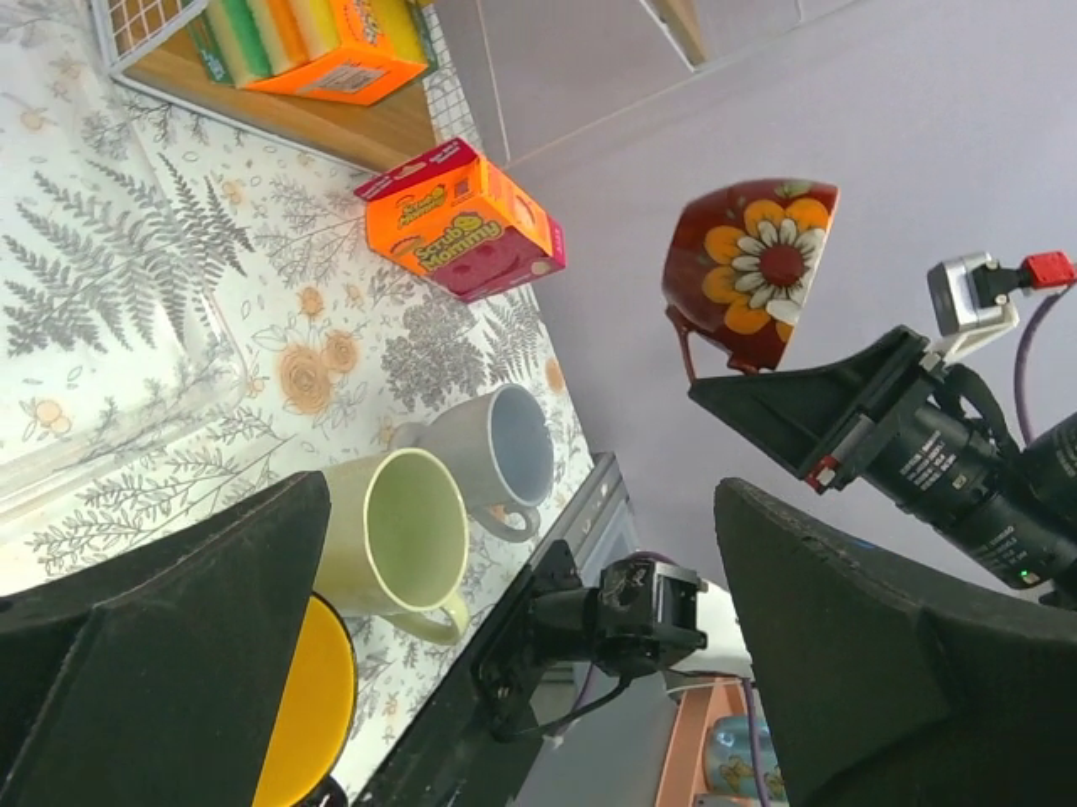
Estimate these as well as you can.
Give the mug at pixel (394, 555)'s coordinates in the camera frame, in inches, with axes x right, y down, z forward.
Answer:
(-3.1, 3.4, 15.4)
What translation vector, in inches, points from the camera to the handle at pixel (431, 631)? Axes: x right, y down, z forward.
Answer:
(-2.2, 5.2, 15.6)
